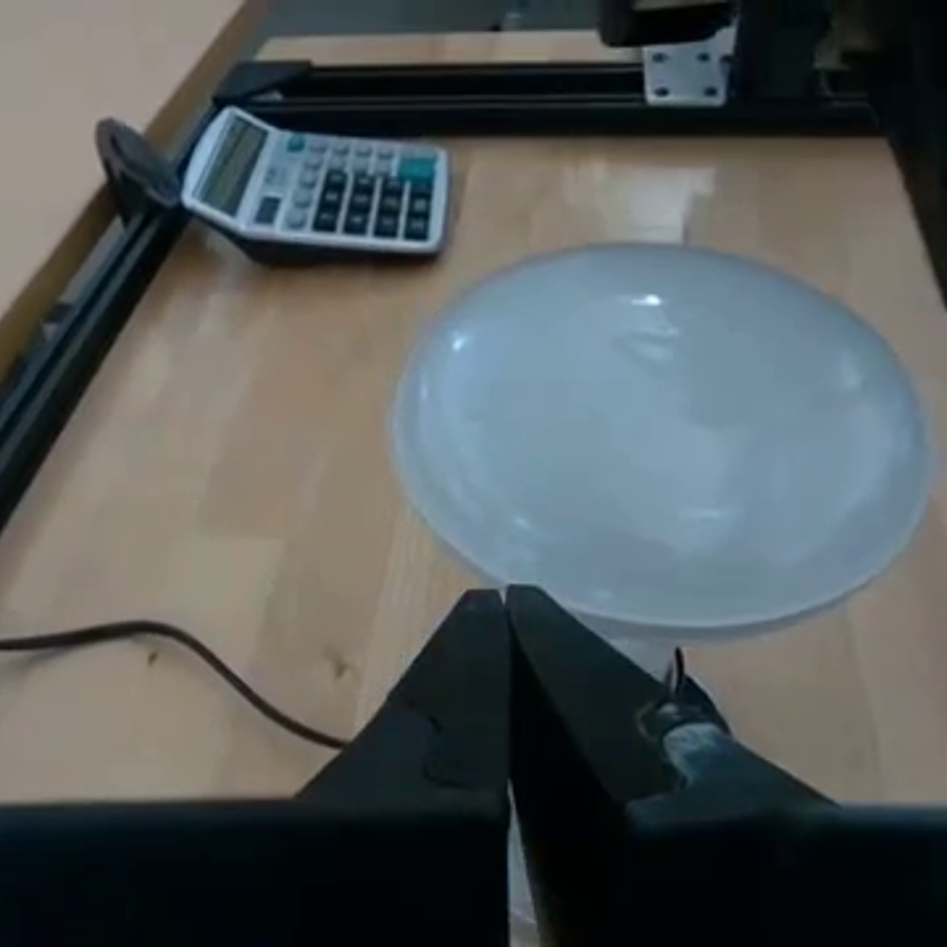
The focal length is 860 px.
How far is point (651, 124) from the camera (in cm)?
54.8
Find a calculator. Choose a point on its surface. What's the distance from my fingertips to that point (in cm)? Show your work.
Where the fingertips would meet: at (505, 630), depth ≈ 11.0 cm
Calculator: at (316, 193), depth ≈ 48.6 cm
Forward = object depth - fingertip depth = 48.6 - 11.0 = 37.6 cm
Right of the fingertips ≈ -7.3 cm
Down from the fingertips ≈ -18.4 cm
Distance = √(forward² + right² + down²) = √(37.6² + (-7.3)² + (-18.4)²) = 42.5 cm
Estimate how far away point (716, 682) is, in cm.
29.3
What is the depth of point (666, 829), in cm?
5.5
